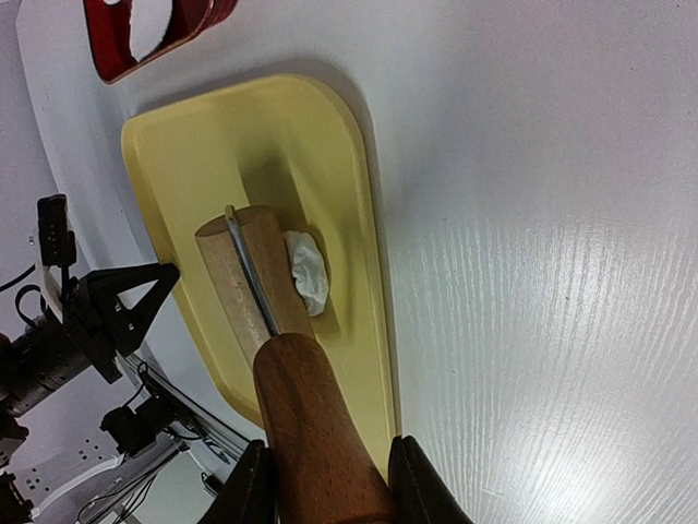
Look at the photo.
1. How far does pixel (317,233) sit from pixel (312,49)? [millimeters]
Going straight from pixel (312,49) to pixel (317,233) covers 80 millimeters.
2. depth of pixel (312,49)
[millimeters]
From where the picture was taken, pixel (312,49) is about 121 millimeters away.
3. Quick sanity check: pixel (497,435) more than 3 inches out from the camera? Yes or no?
Yes.
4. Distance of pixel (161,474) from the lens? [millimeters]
Pixel (161,474) appears at a camera distance of 812 millimeters.
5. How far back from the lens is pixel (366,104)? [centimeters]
Pixel (366,104) sits 12.2 centimeters from the camera.
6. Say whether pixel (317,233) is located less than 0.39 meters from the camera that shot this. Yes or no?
Yes.
